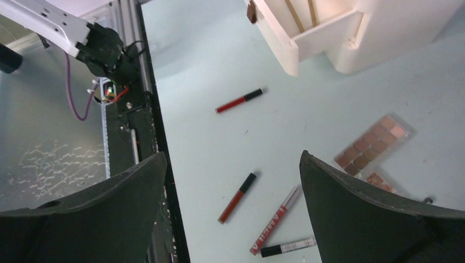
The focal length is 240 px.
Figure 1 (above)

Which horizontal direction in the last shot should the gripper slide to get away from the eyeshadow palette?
left
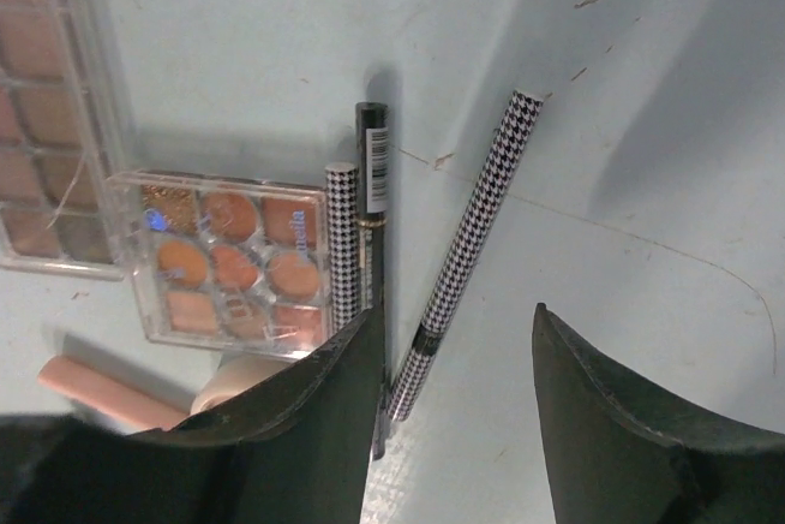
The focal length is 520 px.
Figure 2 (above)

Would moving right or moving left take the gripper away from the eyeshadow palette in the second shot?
right
